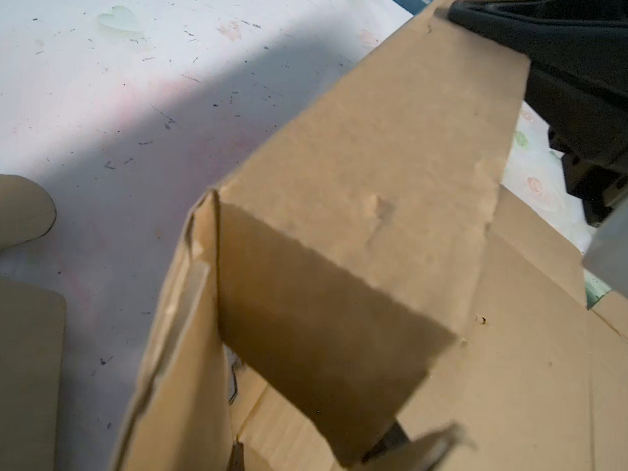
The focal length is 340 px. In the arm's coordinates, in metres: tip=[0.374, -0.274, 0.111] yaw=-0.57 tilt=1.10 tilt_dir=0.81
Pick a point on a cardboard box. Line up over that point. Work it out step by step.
Cardboard box: pixel (346, 258)
Going straight down, the gripper lands at: (209, 430)
Gap right in the image: about -0.005 m (as if seen from straight overhead; perspective puts the point's pixel right of the landing spot)
Gap up in the image: about 0.016 m
Image right, in the arm's axes = (cos(yaw), sin(yaw)) = (cos(-0.57), sin(-0.57)) = (0.842, -0.540)
Image up, in the arm's axes = (-sin(yaw), cos(yaw)) = (0.540, 0.842)
Move = gap right * image right + gap up * image up = -0.005 * (0.842, -0.540) + 0.016 * (0.540, 0.842) = (0.004, 0.016) m
Goal = tip + move = (0.374, -0.274) + (0.004, 0.016) = (0.378, -0.258) m
Length of the move = sqrt(0.004^2 + 0.016^2) = 0.016 m
Lined up before moving (within 0.02 m)? 0.016 < 0.02, so yes
